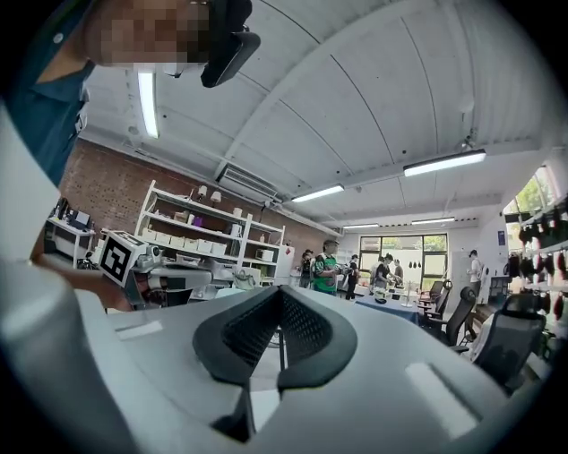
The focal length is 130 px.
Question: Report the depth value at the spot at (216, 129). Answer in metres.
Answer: The spot at (216, 129) lies at roughly 1.743 m from the camera.

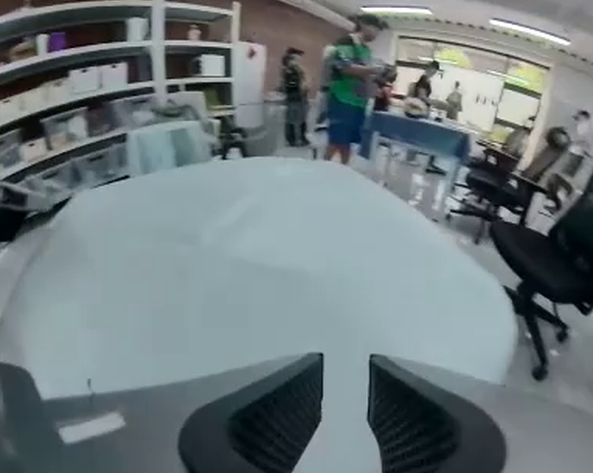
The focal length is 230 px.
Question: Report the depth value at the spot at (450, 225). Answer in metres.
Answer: The spot at (450, 225) lies at roughly 1.823 m from the camera.

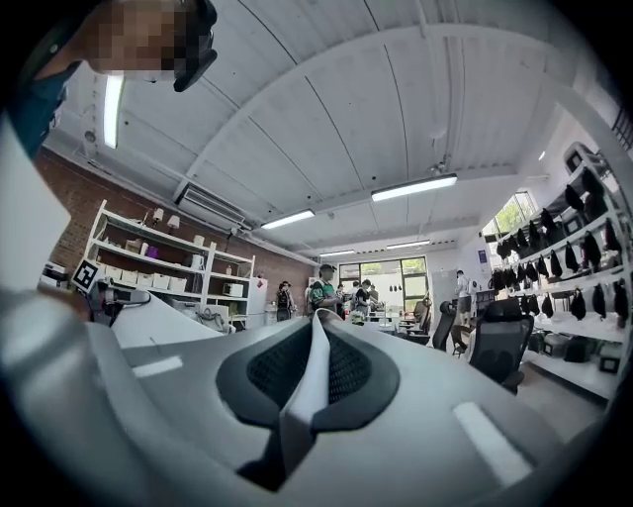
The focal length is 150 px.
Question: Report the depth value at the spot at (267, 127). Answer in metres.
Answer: The spot at (267, 127) lies at roughly 1.420 m from the camera.

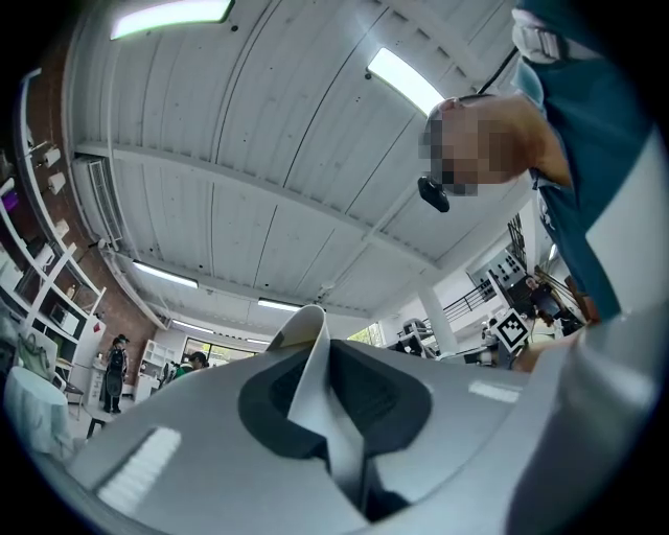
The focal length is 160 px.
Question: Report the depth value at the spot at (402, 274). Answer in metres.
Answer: The spot at (402, 274) lies at roughly 2.827 m from the camera.

